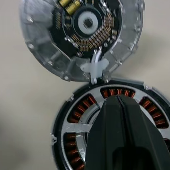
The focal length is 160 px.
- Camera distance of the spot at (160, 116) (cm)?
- 10.8 cm or so.
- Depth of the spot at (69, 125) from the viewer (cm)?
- Close to 11.6 cm.
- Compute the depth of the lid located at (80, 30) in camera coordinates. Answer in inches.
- It's roughly 4.6 in from the lens.
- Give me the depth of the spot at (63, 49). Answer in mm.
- Roughly 120 mm from the viewpoint.
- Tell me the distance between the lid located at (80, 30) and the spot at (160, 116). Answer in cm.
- My estimate is 8.6 cm.
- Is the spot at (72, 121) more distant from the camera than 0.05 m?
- Yep.
